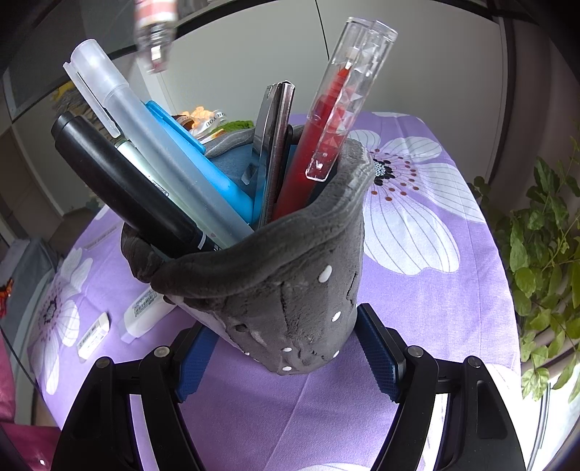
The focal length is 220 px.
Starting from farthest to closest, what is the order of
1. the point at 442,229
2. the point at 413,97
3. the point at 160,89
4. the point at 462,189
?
the point at 160,89
the point at 413,97
the point at 462,189
the point at 442,229

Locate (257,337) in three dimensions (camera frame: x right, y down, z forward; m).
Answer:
(-0.009, 0.026, 0.061)

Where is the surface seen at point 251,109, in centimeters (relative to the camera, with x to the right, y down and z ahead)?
(-11.0, -41.3, 57.1)

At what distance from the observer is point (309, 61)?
1.405ft

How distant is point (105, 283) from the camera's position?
7.27 inches

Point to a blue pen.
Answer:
(203,170)

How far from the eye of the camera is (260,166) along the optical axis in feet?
0.25

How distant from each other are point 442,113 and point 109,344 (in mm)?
801

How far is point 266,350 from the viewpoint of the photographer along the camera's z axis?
0.235 ft

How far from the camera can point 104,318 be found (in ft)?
0.48

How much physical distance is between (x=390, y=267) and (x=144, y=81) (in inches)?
31.94

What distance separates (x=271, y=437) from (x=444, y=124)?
74.0 cm

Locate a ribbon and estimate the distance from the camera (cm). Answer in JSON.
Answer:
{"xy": [214, 120], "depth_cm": 30.0}

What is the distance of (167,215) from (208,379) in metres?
0.11

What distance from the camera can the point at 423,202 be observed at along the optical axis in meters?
0.17

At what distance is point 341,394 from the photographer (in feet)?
0.31

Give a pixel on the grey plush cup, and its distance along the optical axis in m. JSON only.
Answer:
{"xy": [290, 290], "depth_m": 0.045}

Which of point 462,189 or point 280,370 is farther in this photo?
point 462,189

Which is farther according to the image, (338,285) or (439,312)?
(439,312)

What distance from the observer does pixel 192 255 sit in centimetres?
3.9

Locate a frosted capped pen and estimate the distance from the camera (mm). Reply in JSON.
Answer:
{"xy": [152, 145], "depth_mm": 43}

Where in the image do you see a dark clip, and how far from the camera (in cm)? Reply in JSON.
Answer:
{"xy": [276, 152], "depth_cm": 7.1}

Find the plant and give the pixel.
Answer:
(544, 254)
